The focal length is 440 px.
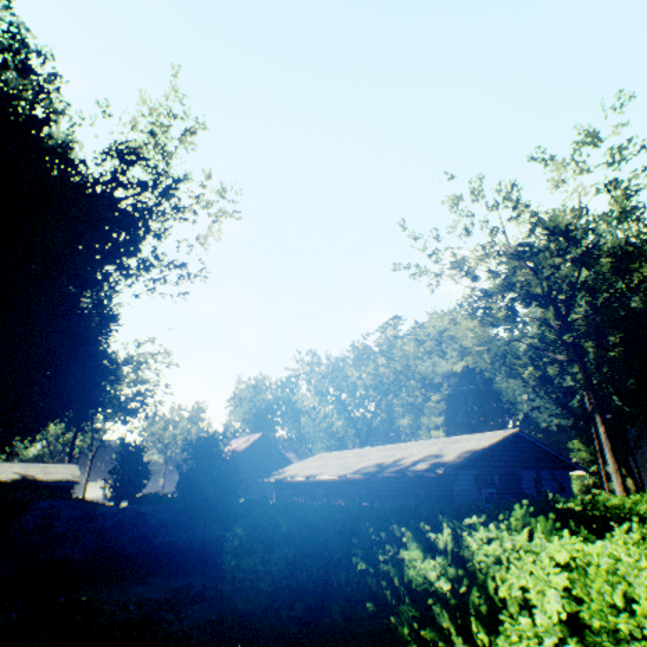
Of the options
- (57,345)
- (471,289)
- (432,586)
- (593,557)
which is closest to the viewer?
(593,557)

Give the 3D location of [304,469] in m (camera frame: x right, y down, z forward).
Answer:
(-1.59, 11.65, 35.03)

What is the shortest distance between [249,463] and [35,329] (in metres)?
36.8

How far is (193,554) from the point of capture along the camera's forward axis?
17832mm

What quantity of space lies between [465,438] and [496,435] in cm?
237

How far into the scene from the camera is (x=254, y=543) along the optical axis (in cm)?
854

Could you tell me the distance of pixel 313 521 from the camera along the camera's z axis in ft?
30.6

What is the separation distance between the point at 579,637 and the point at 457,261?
34724 mm

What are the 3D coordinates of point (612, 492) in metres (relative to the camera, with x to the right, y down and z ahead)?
(36.94, 21.75, 58.37)

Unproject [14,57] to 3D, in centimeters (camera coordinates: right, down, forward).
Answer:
(-1664, -1423, 2331)

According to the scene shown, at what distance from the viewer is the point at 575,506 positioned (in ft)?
52.7

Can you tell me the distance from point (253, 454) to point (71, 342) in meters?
32.9

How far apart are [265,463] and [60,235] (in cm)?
4500

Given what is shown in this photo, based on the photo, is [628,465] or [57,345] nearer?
[57,345]

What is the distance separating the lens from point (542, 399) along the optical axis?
67590 mm

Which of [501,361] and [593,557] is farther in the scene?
[501,361]

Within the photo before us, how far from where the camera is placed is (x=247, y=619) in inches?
361

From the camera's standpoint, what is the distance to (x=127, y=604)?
37.6 feet

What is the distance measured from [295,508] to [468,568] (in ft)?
40.5

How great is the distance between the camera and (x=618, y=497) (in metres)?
19.4

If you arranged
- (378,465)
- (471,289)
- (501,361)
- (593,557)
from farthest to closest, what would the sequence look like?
1. (501,361)
2. (471,289)
3. (378,465)
4. (593,557)

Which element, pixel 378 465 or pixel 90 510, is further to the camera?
pixel 378 465

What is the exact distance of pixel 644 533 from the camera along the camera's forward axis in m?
5.83
